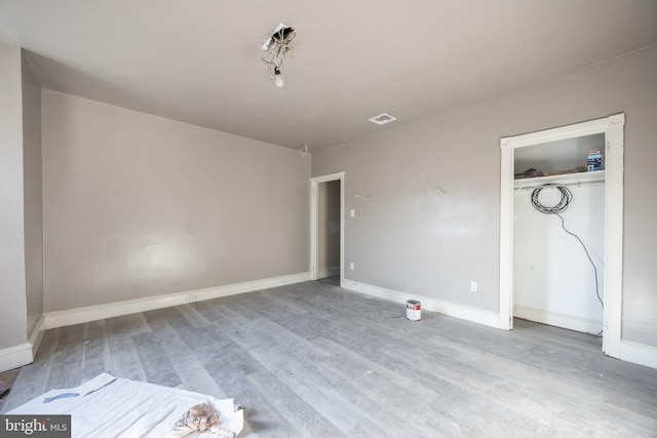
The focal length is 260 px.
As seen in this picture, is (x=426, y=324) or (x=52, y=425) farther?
(x=426, y=324)

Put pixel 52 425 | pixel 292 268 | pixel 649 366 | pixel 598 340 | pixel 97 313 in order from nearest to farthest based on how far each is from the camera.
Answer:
pixel 52 425
pixel 649 366
pixel 598 340
pixel 97 313
pixel 292 268

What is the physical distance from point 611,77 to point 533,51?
83 cm

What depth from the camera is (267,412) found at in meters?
1.65

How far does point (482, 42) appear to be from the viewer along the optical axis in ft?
6.87

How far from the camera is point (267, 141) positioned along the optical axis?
184 inches

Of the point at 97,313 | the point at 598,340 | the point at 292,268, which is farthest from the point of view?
the point at 292,268

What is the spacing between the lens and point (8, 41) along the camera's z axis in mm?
2104

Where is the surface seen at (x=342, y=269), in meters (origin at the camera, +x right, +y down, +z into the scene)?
(0.26, 0.93, 4.80)

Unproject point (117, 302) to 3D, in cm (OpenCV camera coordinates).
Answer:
(-270, 106, 331)

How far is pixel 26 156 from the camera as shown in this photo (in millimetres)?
2334

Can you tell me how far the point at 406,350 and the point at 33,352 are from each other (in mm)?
3378

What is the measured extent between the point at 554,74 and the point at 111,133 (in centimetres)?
507

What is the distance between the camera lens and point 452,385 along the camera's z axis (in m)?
1.93

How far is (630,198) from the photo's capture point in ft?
7.42

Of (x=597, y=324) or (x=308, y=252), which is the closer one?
(x=597, y=324)

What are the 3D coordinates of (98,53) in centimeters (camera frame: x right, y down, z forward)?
(-200, -144, 225)

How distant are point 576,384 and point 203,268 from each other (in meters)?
4.35

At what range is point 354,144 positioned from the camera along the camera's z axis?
461cm

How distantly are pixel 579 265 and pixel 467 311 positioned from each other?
134 centimetres

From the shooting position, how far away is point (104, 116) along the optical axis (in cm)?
323

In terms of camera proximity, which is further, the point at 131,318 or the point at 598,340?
the point at 131,318

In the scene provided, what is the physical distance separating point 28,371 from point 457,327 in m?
4.01
